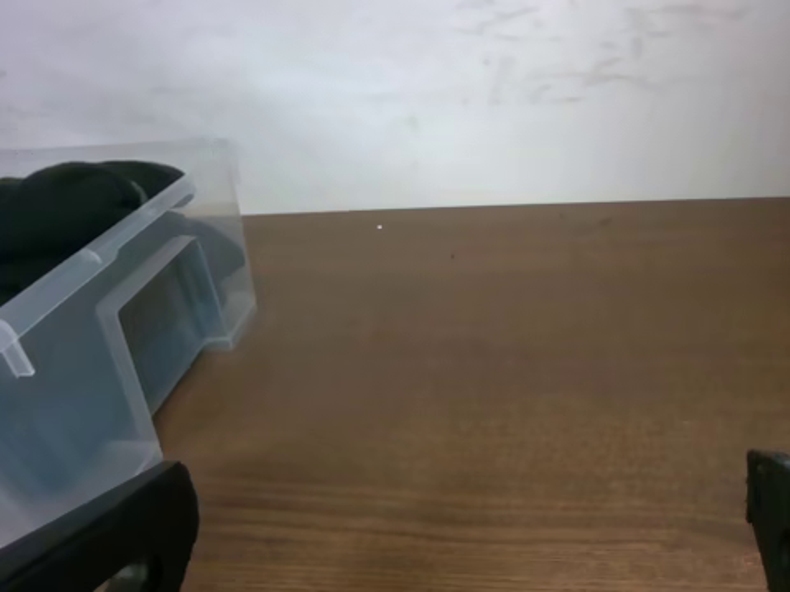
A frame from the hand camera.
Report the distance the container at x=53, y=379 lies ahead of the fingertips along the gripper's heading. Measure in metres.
0.127 metres.
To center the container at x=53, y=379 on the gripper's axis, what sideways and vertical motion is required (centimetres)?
Left: 17.9 centimetres, down: 6.2 centimetres.
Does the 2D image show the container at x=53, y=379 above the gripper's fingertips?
Yes.
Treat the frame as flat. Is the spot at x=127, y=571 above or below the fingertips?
Below.
